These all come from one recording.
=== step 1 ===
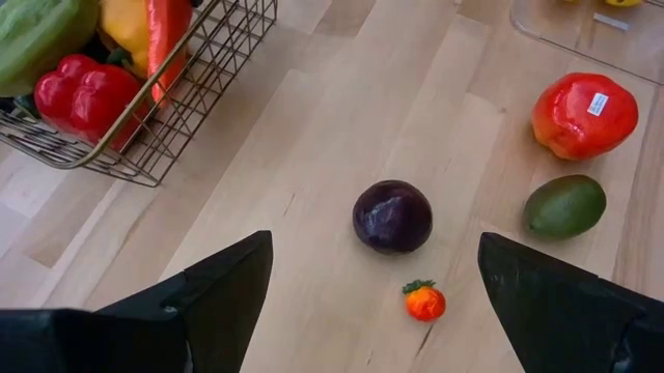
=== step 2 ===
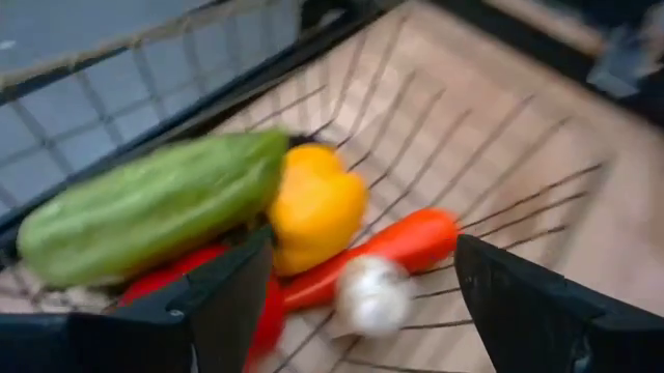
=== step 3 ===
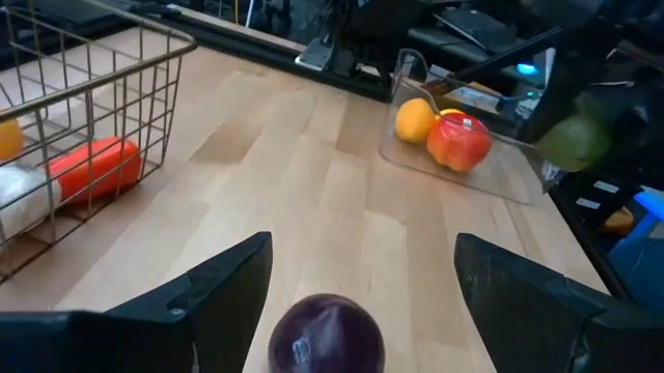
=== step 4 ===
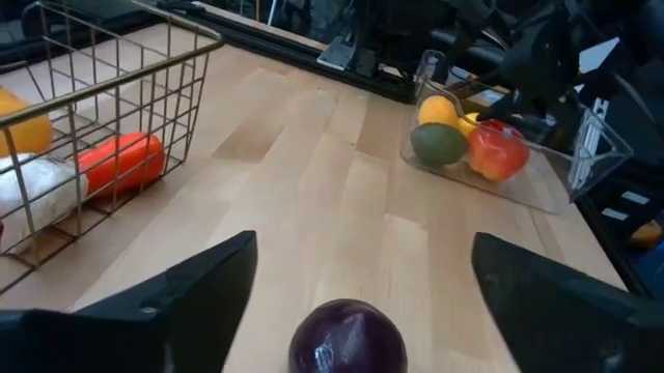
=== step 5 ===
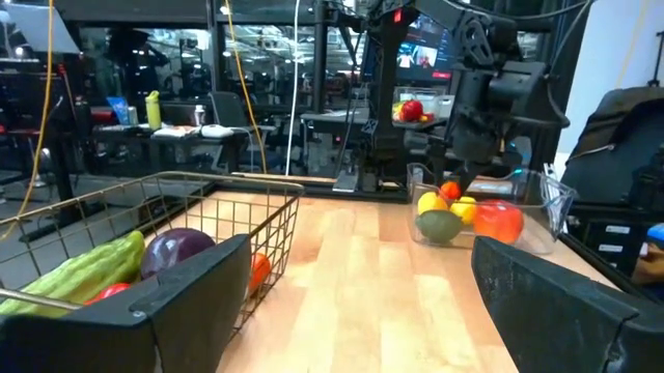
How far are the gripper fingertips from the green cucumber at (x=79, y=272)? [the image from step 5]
300 mm
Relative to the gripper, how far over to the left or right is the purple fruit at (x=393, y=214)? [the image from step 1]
Right: 38 mm
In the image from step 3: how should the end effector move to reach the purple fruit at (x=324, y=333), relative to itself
Left: 16 mm / down: 86 mm / forward: 54 mm
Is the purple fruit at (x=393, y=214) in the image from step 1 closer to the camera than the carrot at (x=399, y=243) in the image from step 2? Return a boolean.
False
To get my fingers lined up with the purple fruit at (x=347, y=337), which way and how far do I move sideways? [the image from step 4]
Left: 3 mm
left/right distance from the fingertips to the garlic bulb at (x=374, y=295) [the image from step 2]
Right: 12 mm
